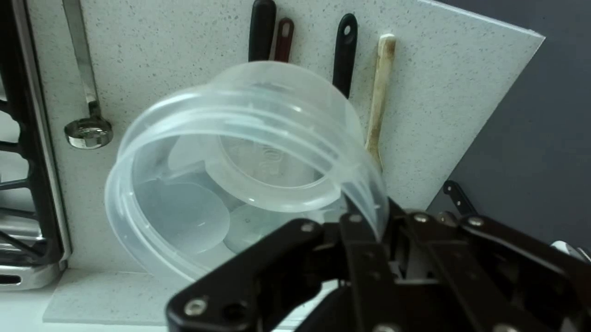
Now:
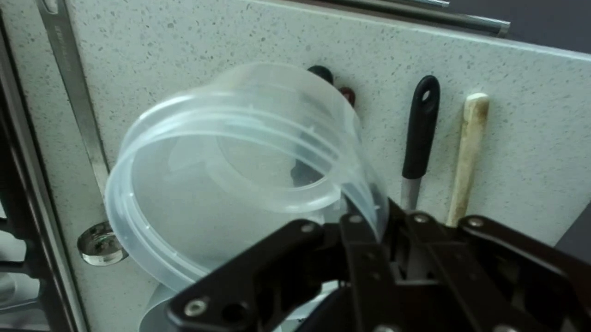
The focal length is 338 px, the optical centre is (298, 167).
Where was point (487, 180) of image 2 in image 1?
[398, 110]
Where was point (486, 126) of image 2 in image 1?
[394, 62]
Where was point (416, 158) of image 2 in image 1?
[340, 82]
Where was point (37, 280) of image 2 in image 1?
[26, 161]
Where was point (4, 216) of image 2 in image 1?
[5, 99]
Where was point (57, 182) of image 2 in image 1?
[48, 78]
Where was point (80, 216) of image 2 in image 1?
[66, 111]
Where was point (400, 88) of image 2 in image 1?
[329, 23]
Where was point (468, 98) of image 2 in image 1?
[380, 37]
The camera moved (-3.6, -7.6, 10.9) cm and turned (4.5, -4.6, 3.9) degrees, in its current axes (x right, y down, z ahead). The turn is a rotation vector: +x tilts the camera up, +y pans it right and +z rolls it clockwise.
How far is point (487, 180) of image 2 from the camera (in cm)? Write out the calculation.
In image 1: (398, 110)
Lens distortion: small
With the camera's turn undone = (398, 110) rotated by (-4.5, 4.6, -3.9) degrees = (424, 128)
Shift in x = 424 − 487 = -63 px
Pixels from centre = 424 − 298 = 126 px
Depth = (focal length × move right − pixels from centre × move ahead) / shift = (338 × (-3.6) − 126 × 10.9) / (-63) = (-1216.8 − 1373.4) / (-63) = -2590.2 / (-63) = 41.1 cm
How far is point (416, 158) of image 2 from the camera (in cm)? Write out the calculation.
In image 1: (340, 82)
Lens distortion: small
With the camera's turn undone = (340, 82) rotated by (-4.5, 4.6, -3.9) degrees = (362, 105)
Shift in x = 362 − 416 = -54 px
Pixels from centre = 362 − 298 = 64 px
Depth = (focal length × move right − pixels from centre × move ahead) / shift = (338 × (-3.6) − 64 × 10.9) / (-54) = (-1216.8 − 697.6) / (-54) = -1914.4 / (-54) = 35.5 cm
